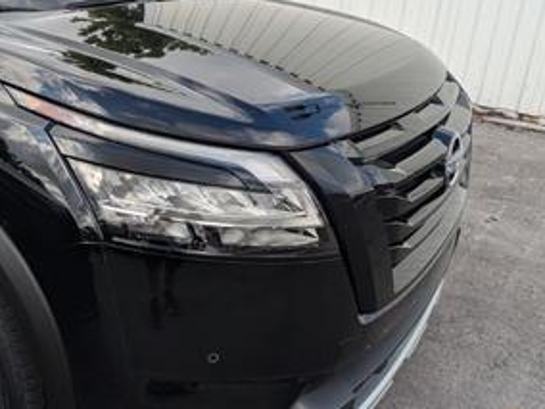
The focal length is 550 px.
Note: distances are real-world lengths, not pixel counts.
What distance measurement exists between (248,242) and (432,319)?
1.68 meters

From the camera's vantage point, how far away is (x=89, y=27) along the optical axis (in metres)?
1.48

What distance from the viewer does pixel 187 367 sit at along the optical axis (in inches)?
46.3

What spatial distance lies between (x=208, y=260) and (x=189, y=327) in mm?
146

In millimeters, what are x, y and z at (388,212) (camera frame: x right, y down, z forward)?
(244, 8, 1333)

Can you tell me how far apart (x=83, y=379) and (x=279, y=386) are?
42 cm

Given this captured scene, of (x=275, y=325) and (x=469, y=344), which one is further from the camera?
(x=469, y=344)

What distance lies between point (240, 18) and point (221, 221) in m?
1.04

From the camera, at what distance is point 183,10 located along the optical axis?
1.88 meters

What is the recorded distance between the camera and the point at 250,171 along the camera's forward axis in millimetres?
1146

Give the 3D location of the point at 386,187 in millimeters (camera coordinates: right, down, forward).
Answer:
(239, -47, 1317)

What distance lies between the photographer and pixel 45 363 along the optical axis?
48.4 inches

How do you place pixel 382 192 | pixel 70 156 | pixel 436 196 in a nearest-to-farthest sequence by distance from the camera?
1. pixel 70 156
2. pixel 382 192
3. pixel 436 196

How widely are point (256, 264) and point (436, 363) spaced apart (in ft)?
4.76

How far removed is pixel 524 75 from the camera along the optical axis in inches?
204

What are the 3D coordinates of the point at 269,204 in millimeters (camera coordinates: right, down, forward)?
(-14, -4, 1153)

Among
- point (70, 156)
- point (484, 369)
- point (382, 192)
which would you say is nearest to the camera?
point (70, 156)

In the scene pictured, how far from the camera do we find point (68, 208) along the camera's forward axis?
1.09 m

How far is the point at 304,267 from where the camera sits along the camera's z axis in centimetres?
119

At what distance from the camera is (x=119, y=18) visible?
1.63m

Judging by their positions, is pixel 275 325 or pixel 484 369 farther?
pixel 484 369

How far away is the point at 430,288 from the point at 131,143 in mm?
1010

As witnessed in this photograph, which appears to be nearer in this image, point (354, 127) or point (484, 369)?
point (354, 127)
